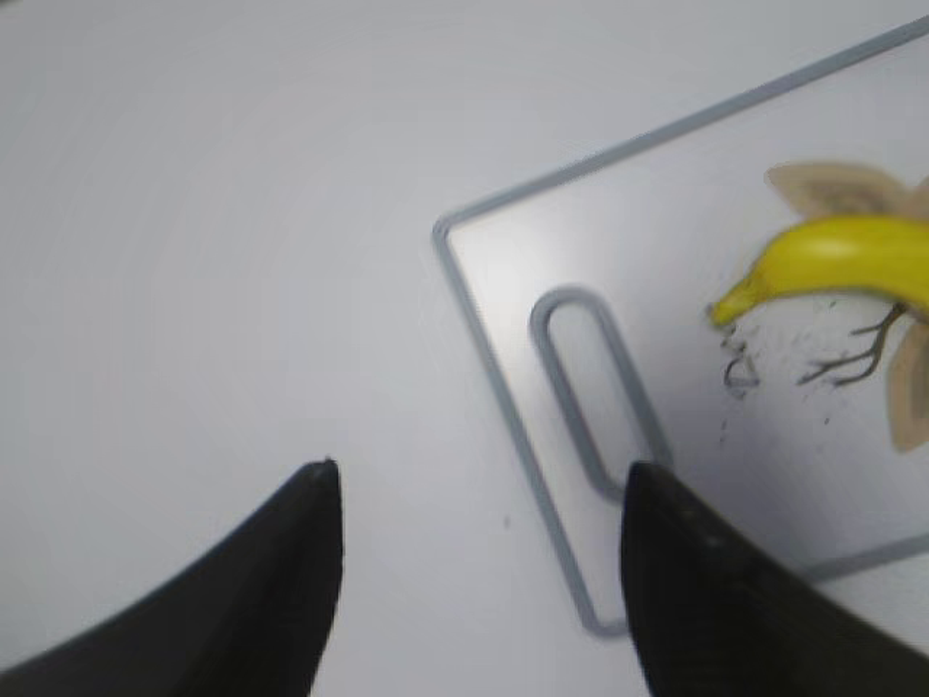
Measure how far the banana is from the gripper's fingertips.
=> Around 0.238 m to the banana.
